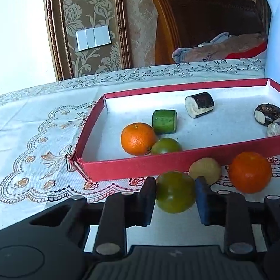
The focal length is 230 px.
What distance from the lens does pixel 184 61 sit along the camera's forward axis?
3.746ft

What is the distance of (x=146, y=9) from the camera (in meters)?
1.166

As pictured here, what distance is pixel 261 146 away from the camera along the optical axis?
0.735ft

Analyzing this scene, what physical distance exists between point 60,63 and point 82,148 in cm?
74.6

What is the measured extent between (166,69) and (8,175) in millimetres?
506

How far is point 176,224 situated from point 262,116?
0.202 meters

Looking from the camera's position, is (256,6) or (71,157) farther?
(256,6)

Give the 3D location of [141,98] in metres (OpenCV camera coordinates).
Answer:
(0.003, -0.072, 0.393)

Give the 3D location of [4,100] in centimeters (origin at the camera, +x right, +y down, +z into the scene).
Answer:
(-43.7, -11.5, 62.1)

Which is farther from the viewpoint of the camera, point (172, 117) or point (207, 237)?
point (172, 117)

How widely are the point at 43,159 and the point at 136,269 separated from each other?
0.947 ft

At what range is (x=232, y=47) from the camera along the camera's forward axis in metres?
1.259

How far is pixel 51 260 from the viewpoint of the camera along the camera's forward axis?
0.056 metres

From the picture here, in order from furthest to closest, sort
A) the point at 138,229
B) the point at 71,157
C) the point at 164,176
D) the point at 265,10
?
the point at 265,10 → the point at 71,157 → the point at 138,229 → the point at 164,176

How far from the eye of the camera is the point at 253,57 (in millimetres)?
1227

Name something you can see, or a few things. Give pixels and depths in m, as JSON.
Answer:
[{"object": "round olive-green mandarin", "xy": [175, 193], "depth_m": 0.144}, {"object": "small tan round fruit", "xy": [204, 170], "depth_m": 0.212}, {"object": "orange mandarin", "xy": [137, 138], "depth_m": 0.266}, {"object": "green cucumber stub", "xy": [164, 121], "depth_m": 0.302}, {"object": "green mandarin", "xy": [166, 146], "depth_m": 0.241}, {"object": "white floor", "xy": [168, 231], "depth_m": 0.183}]

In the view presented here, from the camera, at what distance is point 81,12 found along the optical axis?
0.870 metres

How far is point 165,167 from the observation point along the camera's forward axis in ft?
0.779
